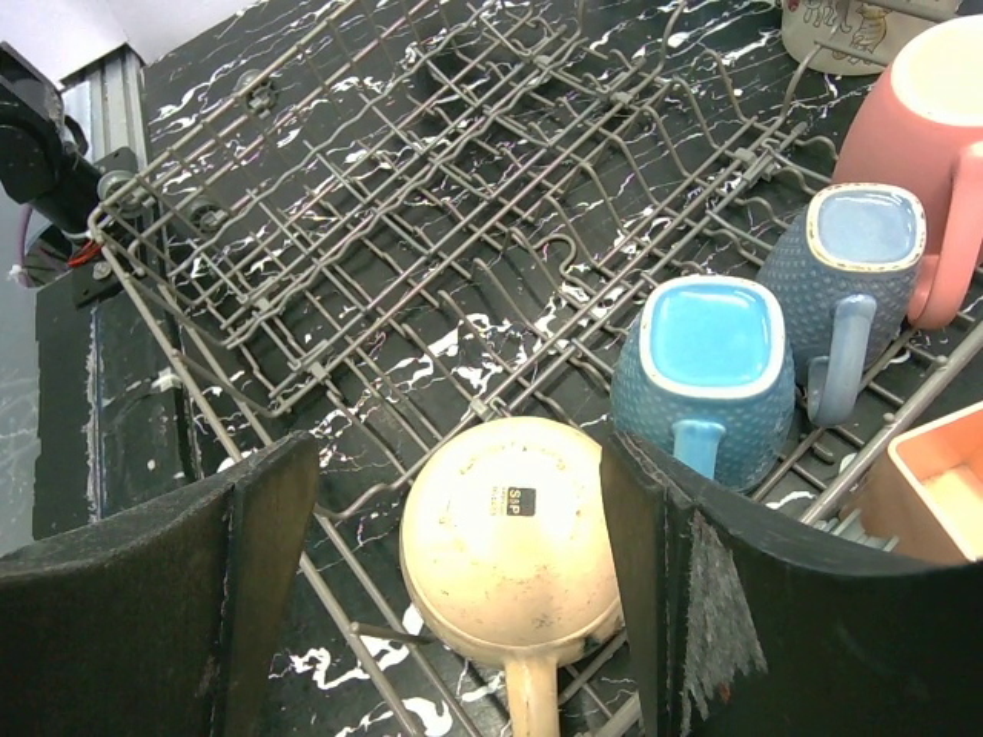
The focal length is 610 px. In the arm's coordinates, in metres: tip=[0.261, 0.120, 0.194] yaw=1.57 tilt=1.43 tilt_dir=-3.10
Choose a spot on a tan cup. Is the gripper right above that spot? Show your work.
Tan cup: pixel (503, 544)
Spot straight below the gripper: (526, 528)
Gap right in the image ~ -0.009 m
Gap up in the image ~ -0.005 m
Image right, in the arm's axes = (cos(yaw), sin(yaw)) = (cos(1.57), sin(1.57)) = (0.001, 1.000)
Image up, in the arm's axes = (-sin(yaw), cos(yaw)) = (-1.000, 0.001)
Move = gap right * image right + gap up * image up = -0.009 * (0.001, 1.000) + (-0.005) * (-1.000, 0.001) = (0.005, -0.009) m
Goal = tip + move = (0.261, 0.120) + (0.005, -0.009) = (0.266, 0.111) m
Length of the move = sqrt(0.005**2 + (-0.009)**2) = 0.010 m
Lined up (within 0.02 m)? 0.010 < 0.02, so yes
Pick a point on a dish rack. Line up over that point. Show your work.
Dish rack: pixel (407, 241)
Spot straight below the gripper: (526, 528)
Gap right in the image ~ -0.096 m
Gap up in the image ~ 0.240 m
Image right, in the arm's axes = (cos(yaw), sin(yaw)) = (cos(1.57), sin(1.57)) = (0.001, 1.000)
Image up, in the arm's axes = (-sin(yaw), cos(yaw)) = (-1.000, 0.001)
Move = gap right * image right + gap up * image up = -0.096 * (0.001, 1.000) + 0.240 * (-1.000, 0.001) = (-0.240, -0.096) m
Goal = tip + move = (0.261, 0.120) + (-0.240, -0.096) = (0.021, 0.024) m
Length of the move = sqrt((-0.240)**2 + (-0.096)**2) = 0.258 m
Lined up before moving (within 0.02 m)? 0.258 >= 0.02, so no
